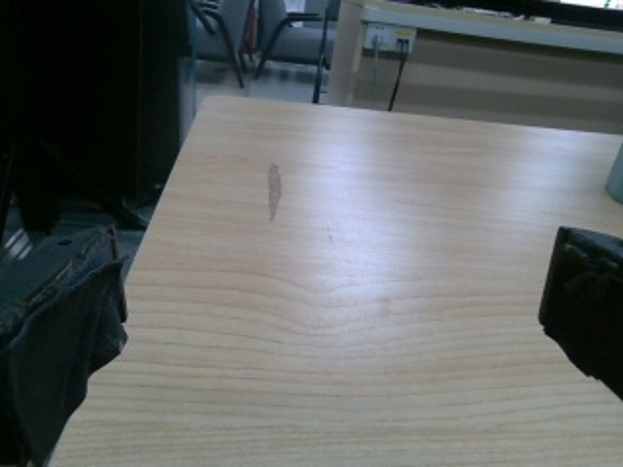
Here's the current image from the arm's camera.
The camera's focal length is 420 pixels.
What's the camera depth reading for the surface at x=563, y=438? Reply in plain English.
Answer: It's 6.2 in away.
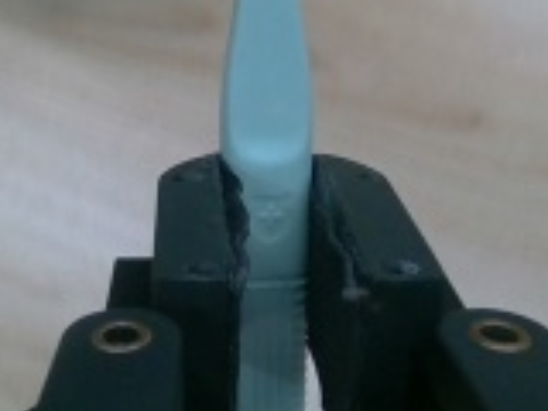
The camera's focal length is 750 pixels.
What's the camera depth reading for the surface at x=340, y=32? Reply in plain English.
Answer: It's 9.0 in away.
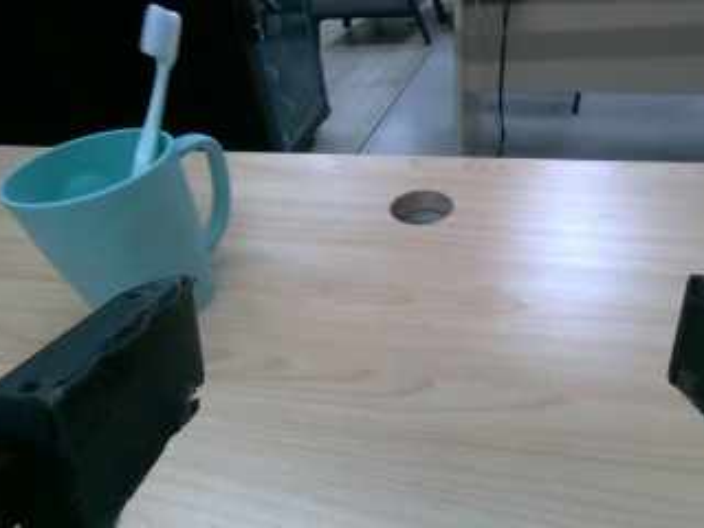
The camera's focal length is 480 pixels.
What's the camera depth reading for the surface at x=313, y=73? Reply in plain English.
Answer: It's 77.0 in away.
